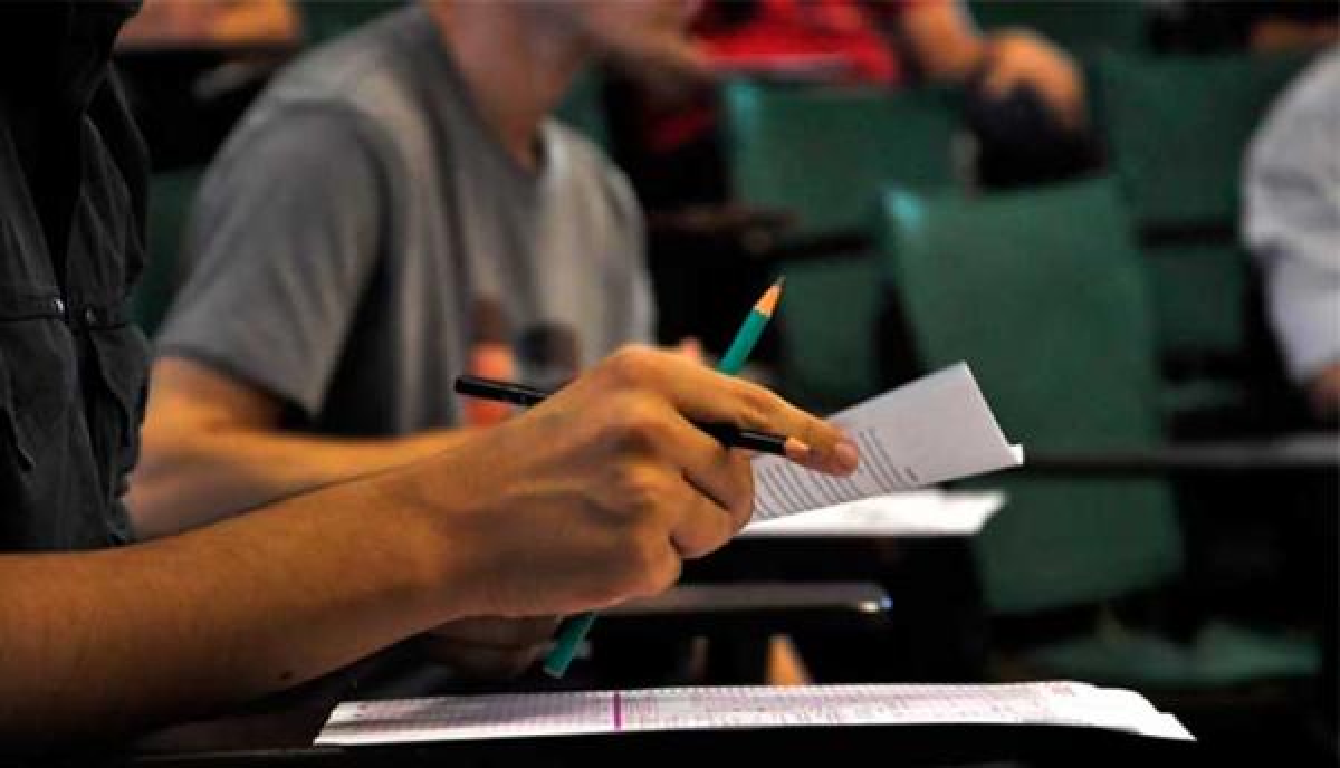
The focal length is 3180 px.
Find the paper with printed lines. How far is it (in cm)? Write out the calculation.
Pixel: (740, 708)
Edges: (331, 715), (1169, 715)
Size in the image = 1169 - 331 = 838 px
Actual size ≈ 27.8 cm
Distance = focal length · actual size / size in the image = 3180 · 27.8 / 838 = 105.5 cm
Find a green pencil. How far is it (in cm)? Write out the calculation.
Pixel: (724, 367)
Edges: (550, 675), (782, 277)
Size in the image = √((782 - 550)² + (675 - 277)²) = 461 px
Actual size ≈ 17.2 cm
Distance = focal length · actual size / size in the image = 3180 · 17.2 / 461 = 118.6 cm
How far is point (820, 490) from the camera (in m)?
1.139
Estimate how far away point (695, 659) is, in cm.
144.6
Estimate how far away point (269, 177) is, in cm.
174.6
